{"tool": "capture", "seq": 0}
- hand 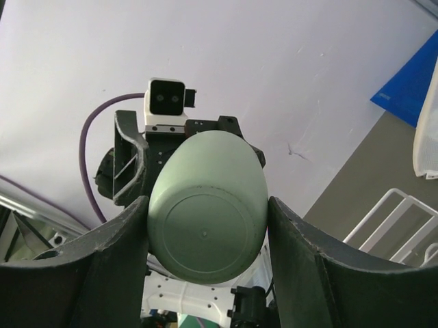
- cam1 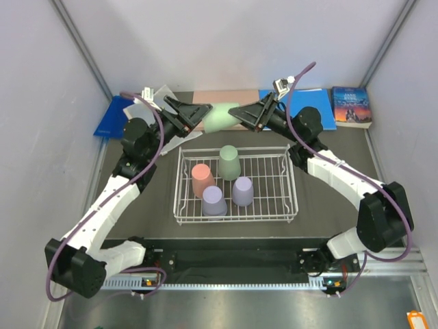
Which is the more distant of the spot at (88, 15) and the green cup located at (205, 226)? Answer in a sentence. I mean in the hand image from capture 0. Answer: The spot at (88, 15) is further.
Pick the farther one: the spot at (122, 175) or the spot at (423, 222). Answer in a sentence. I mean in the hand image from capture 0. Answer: The spot at (423, 222) lies farther out.
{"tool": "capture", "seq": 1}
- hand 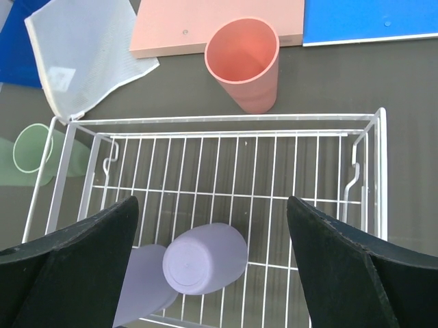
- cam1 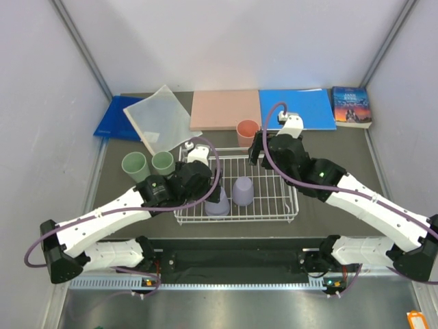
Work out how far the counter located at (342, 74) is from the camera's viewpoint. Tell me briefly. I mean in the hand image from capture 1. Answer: Maybe 15.5 inches.
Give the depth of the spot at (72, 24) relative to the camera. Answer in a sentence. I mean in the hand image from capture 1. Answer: It's 22.7 inches away.
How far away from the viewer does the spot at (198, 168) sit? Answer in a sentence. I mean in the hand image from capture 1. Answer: It's about 16.9 inches away.
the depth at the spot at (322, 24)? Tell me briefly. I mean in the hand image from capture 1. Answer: Approximately 15.7 inches.
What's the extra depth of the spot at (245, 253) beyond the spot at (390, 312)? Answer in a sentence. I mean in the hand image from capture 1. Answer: The gap is 10.7 inches.
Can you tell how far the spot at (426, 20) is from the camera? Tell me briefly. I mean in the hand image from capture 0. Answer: Maybe 25.3 inches.
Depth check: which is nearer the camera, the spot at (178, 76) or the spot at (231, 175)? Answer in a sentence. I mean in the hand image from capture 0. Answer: The closer one is the spot at (231, 175).
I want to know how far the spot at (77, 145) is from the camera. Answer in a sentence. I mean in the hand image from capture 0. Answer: It's about 30.2 inches away.
